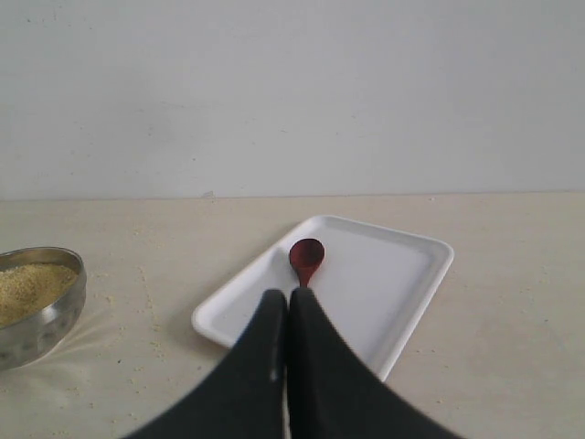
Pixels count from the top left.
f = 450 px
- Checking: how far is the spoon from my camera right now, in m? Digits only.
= 0.526
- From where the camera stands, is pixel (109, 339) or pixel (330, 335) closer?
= pixel (330, 335)
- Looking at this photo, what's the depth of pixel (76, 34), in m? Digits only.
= 0.644
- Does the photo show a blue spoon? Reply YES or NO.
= NO
